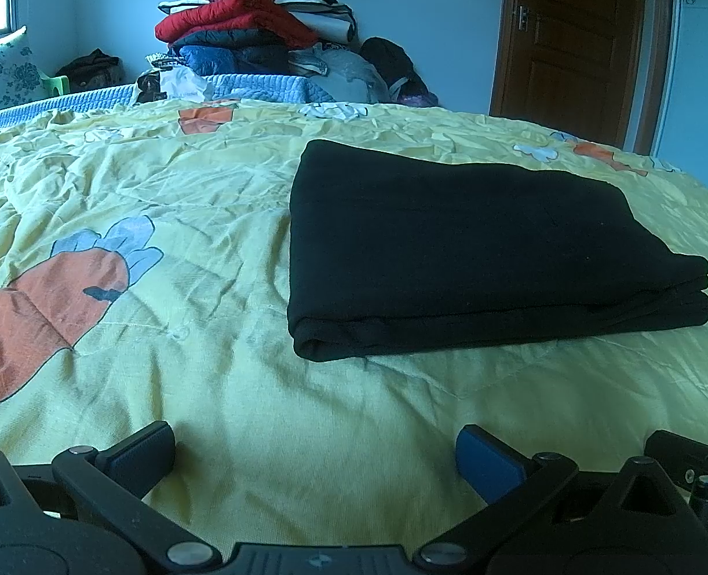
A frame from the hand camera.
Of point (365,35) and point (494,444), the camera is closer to point (494,444).
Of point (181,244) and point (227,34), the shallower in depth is point (181,244).
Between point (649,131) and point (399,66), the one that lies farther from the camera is point (399,66).
